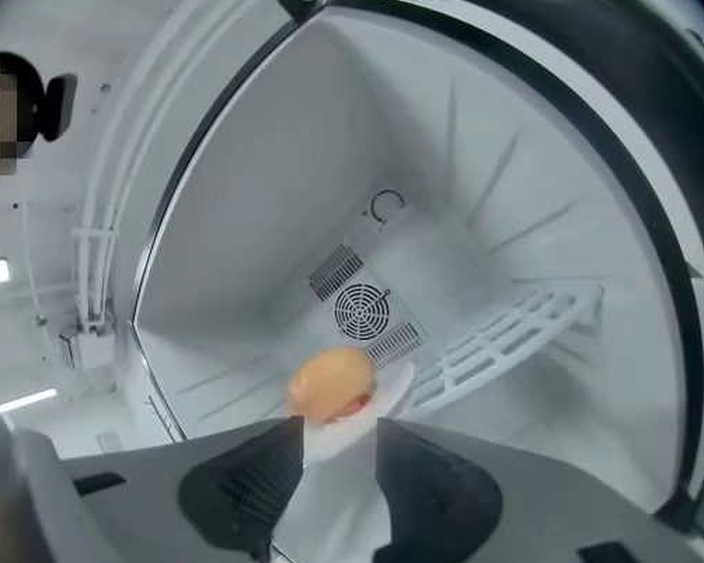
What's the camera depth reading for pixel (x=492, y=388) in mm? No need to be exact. 241 millimetres
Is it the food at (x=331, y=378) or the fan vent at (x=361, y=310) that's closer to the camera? the food
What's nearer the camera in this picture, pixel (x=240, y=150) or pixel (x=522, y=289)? pixel (x=240, y=150)
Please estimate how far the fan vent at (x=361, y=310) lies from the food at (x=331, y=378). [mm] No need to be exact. 160 millimetres
